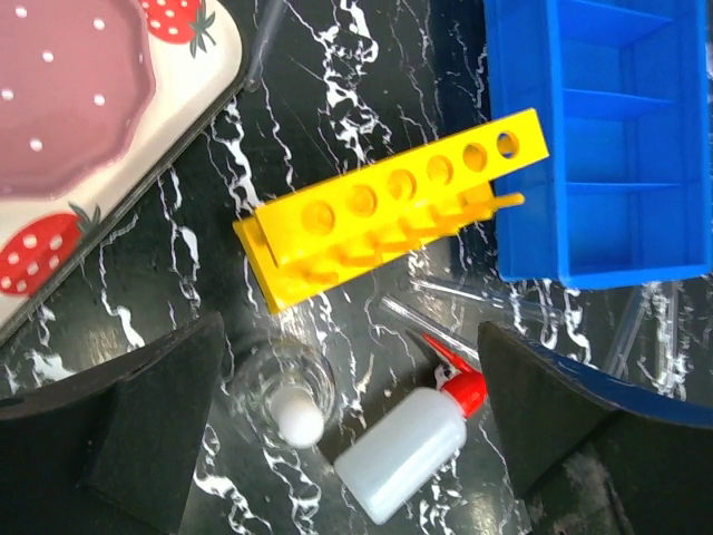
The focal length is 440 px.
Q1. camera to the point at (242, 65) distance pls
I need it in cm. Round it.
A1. roughly 32 cm

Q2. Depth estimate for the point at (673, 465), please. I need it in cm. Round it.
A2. roughly 6 cm

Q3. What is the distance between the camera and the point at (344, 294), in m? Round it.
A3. roughly 0.37 m

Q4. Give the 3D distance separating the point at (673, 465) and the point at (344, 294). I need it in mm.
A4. roughly 319 mm

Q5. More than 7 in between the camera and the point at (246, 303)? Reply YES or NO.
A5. YES

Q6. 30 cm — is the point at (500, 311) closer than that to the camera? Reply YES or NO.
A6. NO

